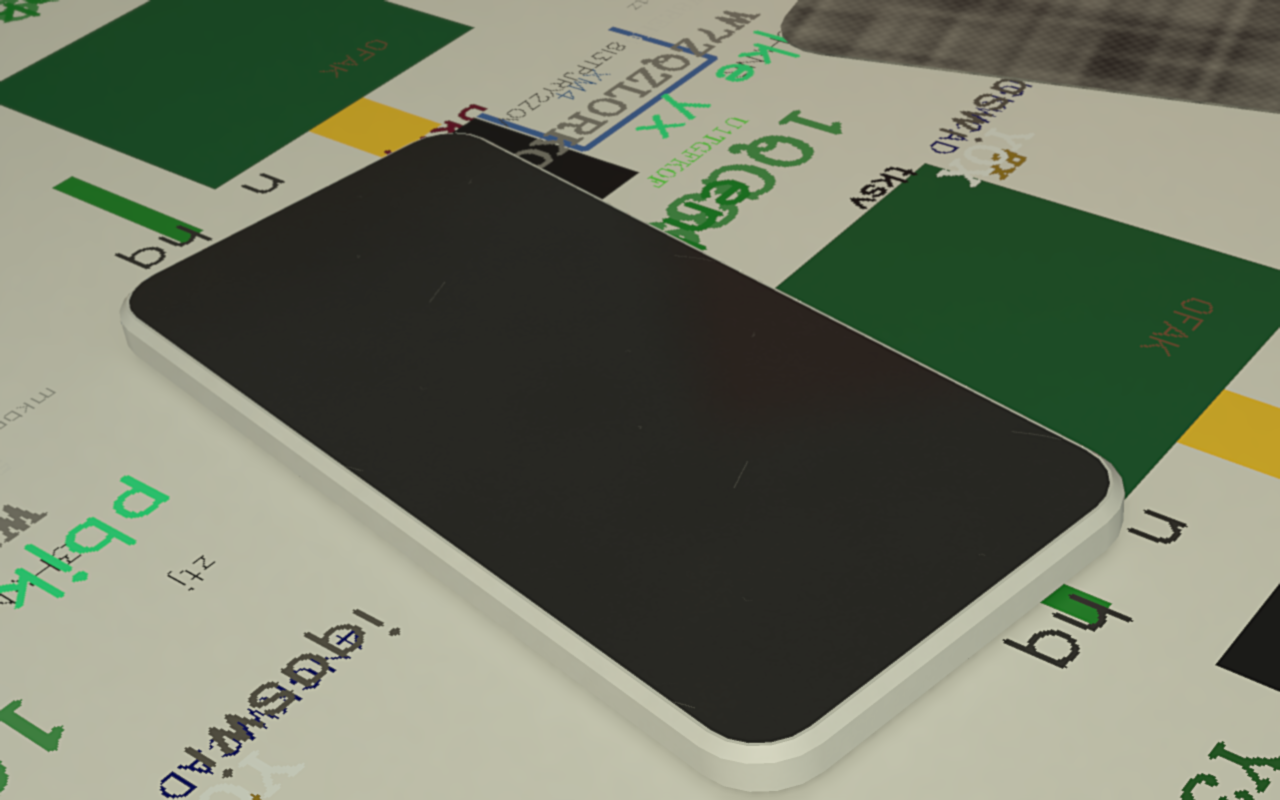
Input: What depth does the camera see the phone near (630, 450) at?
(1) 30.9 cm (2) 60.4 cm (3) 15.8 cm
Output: 1
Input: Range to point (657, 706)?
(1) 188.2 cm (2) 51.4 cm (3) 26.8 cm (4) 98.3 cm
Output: 3
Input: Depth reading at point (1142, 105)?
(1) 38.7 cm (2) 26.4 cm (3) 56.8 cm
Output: 1
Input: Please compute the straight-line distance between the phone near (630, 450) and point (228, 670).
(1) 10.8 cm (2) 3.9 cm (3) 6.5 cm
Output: 3
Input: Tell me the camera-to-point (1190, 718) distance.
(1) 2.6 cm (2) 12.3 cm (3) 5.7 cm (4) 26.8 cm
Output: 4
